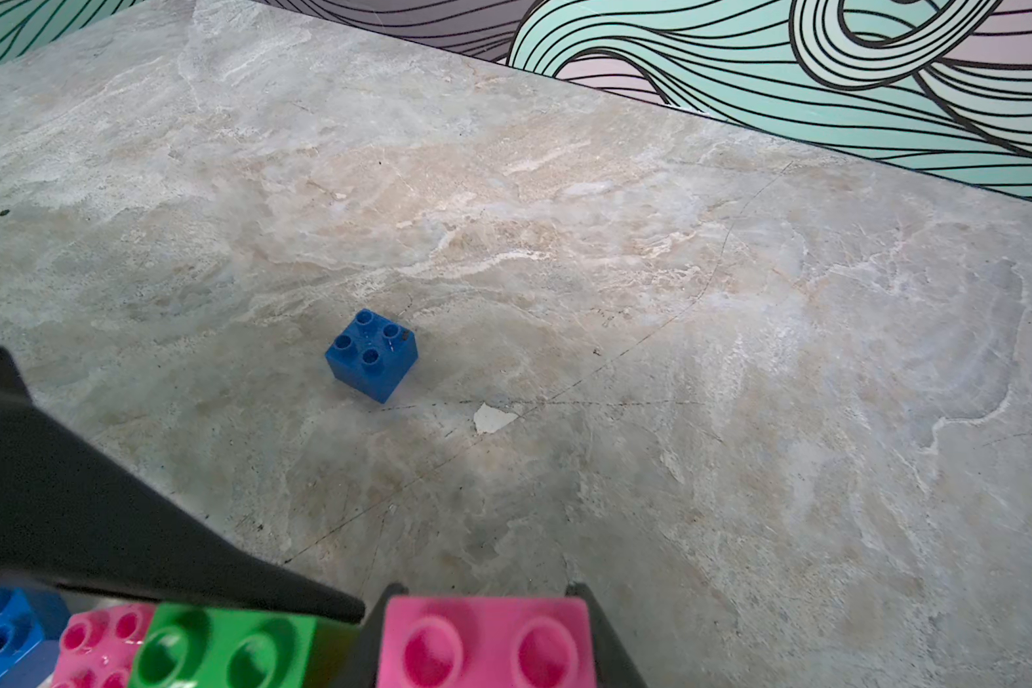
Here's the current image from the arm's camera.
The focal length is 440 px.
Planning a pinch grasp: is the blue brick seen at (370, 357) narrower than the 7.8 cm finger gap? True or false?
true
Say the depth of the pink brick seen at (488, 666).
6.5 cm
